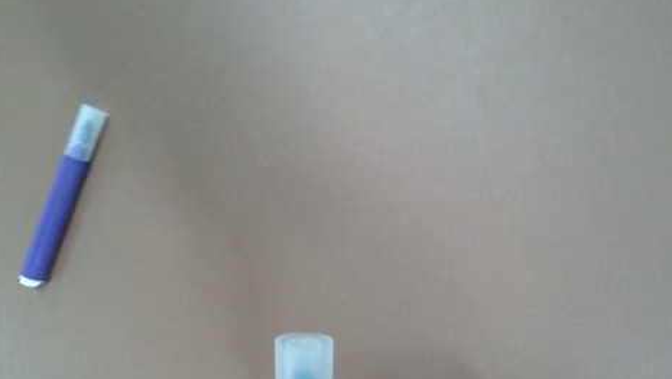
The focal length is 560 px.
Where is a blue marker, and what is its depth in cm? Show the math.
Position in the image: (88, 125)
Edges: (30, 286), (95, 108)
Size in the image = sqrt((95 - 30)**2 + (286 - 108)**2) = 189 px
Actual size ~ 13.1 cm
Distance from the camera = focal length * actual size / size in the image = 560 * 13.1 / 189 = 38.8 cm
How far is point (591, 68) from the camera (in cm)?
30.0
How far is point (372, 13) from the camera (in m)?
0.327
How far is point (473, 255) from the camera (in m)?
0.322
